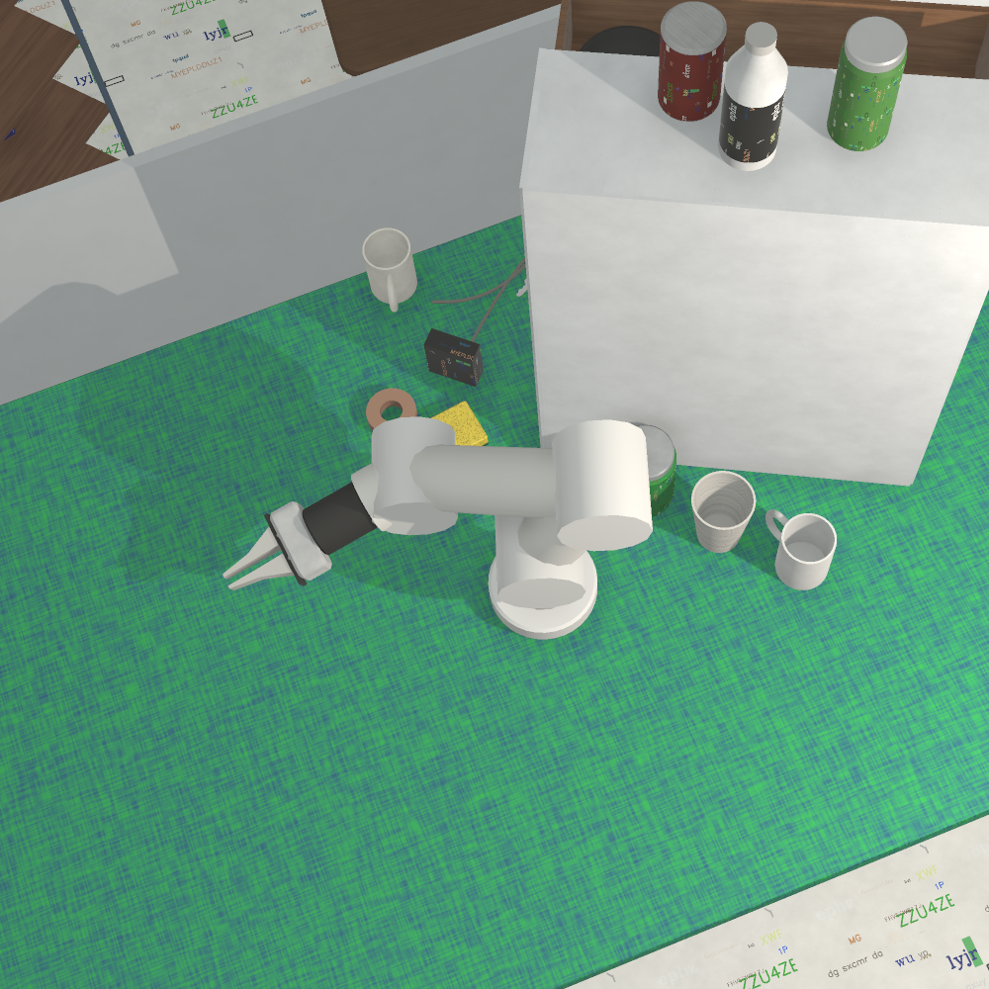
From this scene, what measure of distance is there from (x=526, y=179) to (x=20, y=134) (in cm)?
176.0

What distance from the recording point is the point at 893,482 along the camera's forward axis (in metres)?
2.424

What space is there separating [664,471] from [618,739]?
1.149ft

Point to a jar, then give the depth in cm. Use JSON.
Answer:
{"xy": [866, 83], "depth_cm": 175.9}

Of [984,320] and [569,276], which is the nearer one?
[569,276]

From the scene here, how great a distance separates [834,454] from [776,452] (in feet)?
0.246

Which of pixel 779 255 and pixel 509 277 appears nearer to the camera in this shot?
pixel 779 255

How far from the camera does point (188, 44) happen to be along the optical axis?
392.5cm

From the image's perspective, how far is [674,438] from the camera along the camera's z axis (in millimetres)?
2386

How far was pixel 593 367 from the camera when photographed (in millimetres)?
2226

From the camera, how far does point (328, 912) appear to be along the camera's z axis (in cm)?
224.8

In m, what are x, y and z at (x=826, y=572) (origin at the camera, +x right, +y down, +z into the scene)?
(0.435, 0.102, 2.354)

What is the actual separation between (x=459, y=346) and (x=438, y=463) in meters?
0.281

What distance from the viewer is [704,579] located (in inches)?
94.23

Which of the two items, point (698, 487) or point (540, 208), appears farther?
point (698, 487)

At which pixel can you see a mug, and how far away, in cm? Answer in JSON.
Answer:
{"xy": [390, 266], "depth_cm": 260.6}

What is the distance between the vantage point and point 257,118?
252.5 cm

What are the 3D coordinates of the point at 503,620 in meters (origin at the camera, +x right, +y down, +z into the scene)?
(0.012, 0.166, 2.368)

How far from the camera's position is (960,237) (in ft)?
6.078
